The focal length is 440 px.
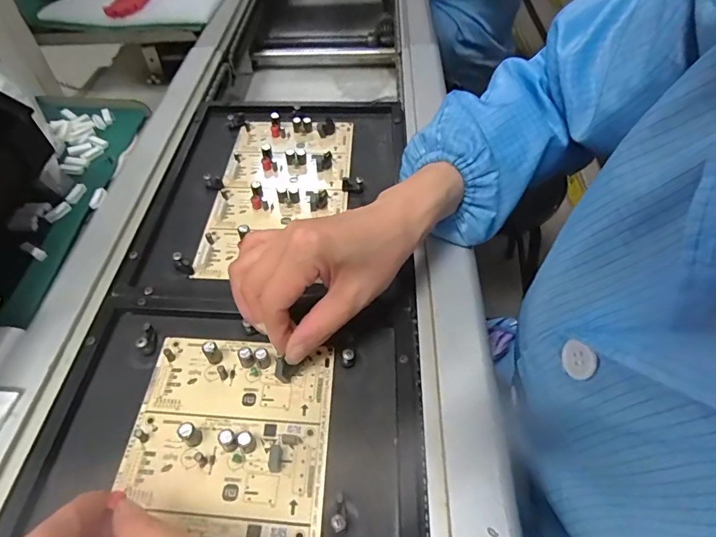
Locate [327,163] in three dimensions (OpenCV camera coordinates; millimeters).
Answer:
(-31, -105, 439)

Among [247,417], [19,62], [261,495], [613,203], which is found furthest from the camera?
[19,62]

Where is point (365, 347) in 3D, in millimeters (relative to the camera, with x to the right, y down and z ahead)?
(4, 56, 316)

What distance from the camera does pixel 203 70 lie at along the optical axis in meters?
0.568

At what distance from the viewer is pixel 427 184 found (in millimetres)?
314

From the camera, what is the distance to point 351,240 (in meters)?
0.269

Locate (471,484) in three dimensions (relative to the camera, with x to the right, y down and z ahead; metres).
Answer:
(0.064, 0.124, 0.258)

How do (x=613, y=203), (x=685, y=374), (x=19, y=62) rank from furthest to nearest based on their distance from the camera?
(x=19, y=62), (x=613, y=203), (x=685, y=374)

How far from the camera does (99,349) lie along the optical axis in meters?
0.303

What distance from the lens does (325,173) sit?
1.435ft

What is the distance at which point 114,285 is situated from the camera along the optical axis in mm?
337

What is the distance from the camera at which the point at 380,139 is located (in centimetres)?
47.8

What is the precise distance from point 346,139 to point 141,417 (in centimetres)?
33.7

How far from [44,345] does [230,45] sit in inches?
20.59

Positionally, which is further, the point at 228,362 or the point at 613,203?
the point at 228,362

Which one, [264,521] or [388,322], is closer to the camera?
[264,521]

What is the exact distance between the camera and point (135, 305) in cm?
32.5

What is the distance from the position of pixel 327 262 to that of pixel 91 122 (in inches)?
14.81

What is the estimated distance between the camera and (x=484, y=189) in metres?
0.330

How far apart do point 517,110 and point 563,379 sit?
0.658 feet

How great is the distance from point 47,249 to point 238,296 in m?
0.202

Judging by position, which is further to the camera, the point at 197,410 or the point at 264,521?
the point at 197,410

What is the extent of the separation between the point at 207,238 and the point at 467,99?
0.789 ft
